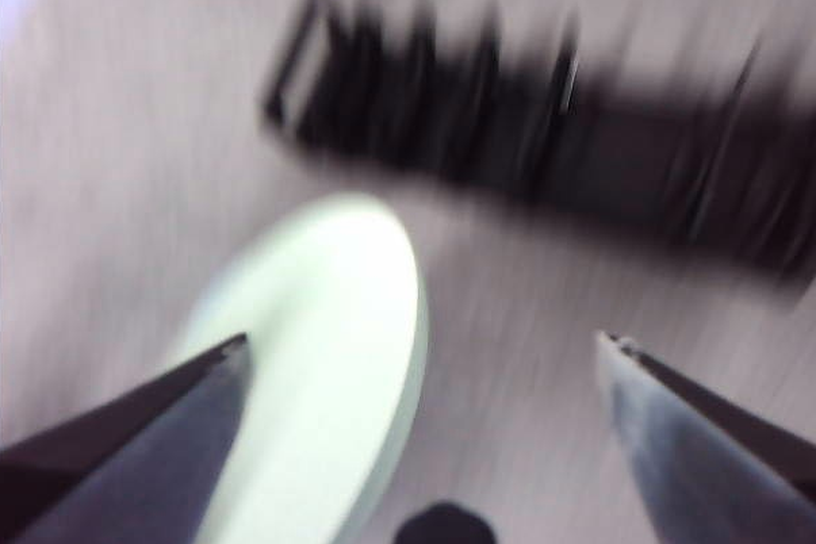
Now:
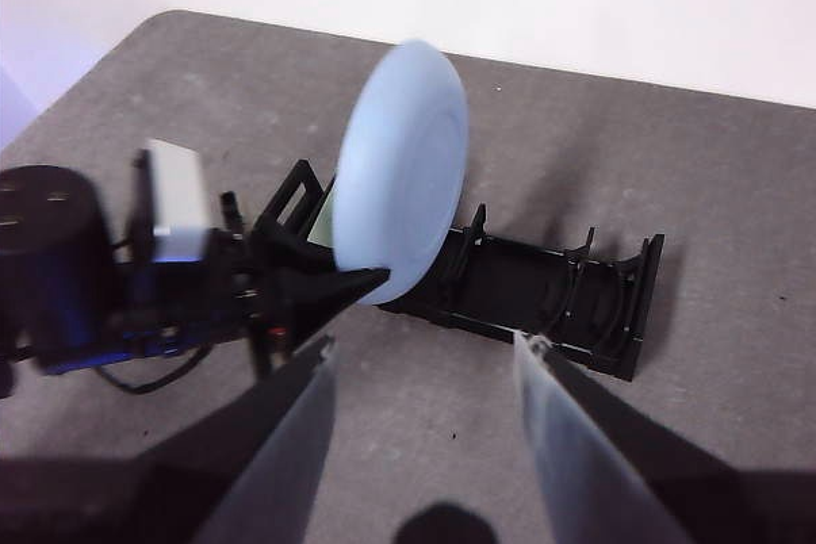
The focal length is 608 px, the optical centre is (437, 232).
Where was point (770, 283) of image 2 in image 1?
out of view
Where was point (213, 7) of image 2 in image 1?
out of view
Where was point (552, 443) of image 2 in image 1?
on the gripper
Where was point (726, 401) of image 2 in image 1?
out of view
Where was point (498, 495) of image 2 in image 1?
[596, 448]
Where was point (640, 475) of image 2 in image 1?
on the gripper
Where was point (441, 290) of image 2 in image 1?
[513, 172]
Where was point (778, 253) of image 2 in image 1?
out of view
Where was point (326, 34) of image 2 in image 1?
out of view
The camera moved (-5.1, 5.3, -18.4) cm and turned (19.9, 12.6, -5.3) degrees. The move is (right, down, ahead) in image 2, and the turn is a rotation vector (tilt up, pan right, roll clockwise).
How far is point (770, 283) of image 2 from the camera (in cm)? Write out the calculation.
Match in image 1: out of view, so can't triangulate
Estimated depth ≈ 61.8 cm
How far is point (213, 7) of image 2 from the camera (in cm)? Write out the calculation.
Match in image 1: out of view, so can't triangulate
Estimated depth ≈ 102.8 cm
